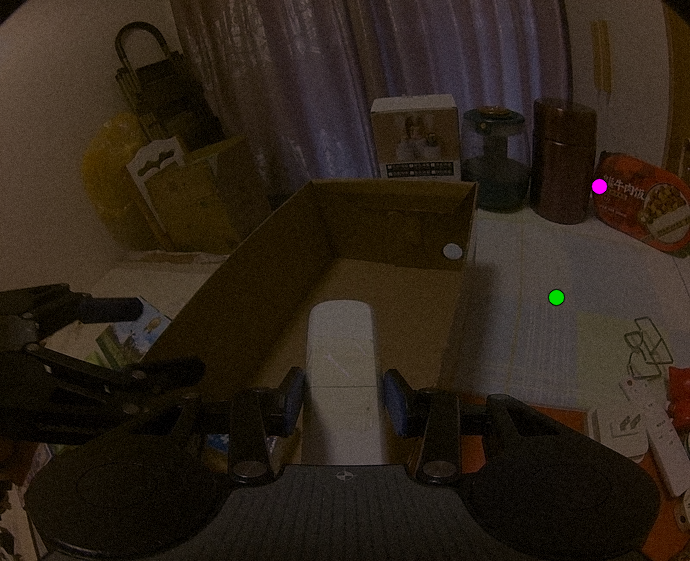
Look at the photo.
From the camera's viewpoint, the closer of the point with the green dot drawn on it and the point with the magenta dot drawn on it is the point with the green dot drawn on it.
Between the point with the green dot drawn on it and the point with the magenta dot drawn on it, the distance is 256 millimetres.
